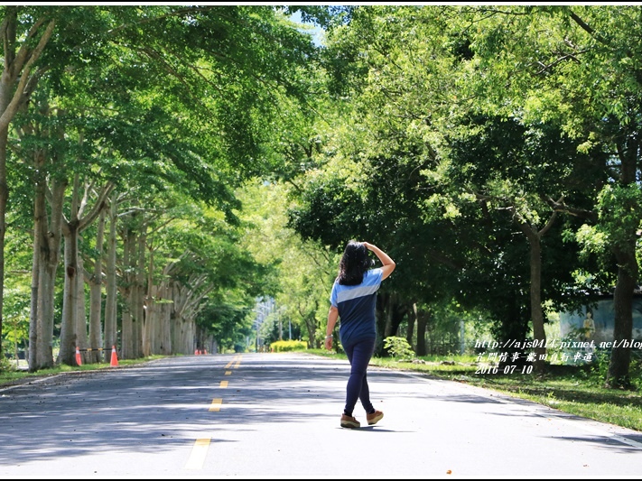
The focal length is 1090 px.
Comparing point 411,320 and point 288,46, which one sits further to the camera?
point 411,320

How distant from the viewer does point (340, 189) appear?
3397 centimetres

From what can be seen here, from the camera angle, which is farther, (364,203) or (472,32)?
(364,203)

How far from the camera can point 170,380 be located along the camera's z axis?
22.8 meters

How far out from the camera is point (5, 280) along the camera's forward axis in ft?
173

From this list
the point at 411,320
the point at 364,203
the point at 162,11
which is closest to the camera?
the point at 162,11

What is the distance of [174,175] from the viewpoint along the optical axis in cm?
2957

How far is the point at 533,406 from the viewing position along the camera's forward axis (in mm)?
16022

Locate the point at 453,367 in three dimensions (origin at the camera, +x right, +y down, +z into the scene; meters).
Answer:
(4.28, 4.11, 35.12)

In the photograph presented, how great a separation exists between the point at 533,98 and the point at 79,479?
12504mm

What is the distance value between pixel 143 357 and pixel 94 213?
755 inches

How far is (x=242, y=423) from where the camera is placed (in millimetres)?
12018

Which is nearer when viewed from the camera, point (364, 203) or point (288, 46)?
point (288, 46)

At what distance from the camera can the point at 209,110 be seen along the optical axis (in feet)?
88.2

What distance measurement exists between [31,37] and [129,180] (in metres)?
7.76

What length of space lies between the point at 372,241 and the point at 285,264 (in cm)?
3224

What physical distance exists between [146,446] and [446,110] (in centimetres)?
1615

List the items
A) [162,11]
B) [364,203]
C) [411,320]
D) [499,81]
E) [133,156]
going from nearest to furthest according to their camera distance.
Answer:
[499,81]
[162,11]
[133,156]
[364,203]
[411,320]

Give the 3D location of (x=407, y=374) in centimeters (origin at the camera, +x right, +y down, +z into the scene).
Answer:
(216, 335, 2708)

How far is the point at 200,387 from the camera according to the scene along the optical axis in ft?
63.5

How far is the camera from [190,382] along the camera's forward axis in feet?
70.9

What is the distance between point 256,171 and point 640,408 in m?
16.1

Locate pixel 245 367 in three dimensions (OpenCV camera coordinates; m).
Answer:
(-2.21, 3.70, 31.63)
